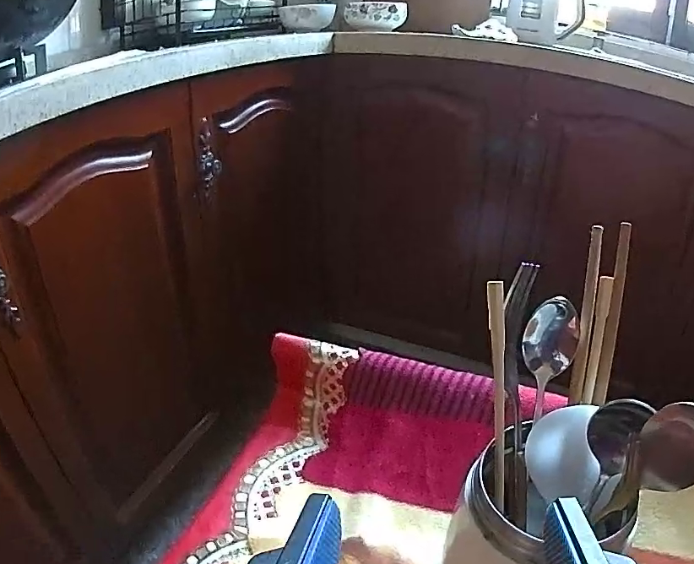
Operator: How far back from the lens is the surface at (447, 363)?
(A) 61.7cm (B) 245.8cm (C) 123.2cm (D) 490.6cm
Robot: C
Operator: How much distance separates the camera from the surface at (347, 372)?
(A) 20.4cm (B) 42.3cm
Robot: B
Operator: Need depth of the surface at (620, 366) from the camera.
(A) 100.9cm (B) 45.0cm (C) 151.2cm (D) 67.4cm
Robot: A
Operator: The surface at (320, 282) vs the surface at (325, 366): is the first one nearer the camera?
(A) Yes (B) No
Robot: B
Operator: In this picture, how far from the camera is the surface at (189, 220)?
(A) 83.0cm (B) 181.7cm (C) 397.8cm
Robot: A
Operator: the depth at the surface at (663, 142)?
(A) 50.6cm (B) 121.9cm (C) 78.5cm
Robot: C
